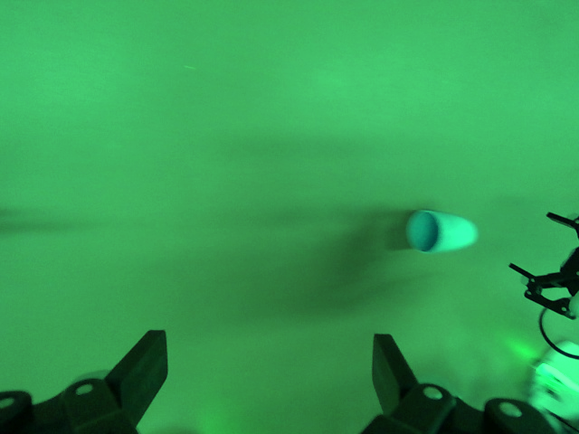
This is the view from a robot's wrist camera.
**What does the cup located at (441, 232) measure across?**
approx. 7.1 cm

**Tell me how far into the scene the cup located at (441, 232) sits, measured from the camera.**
approx. 62.0 cm

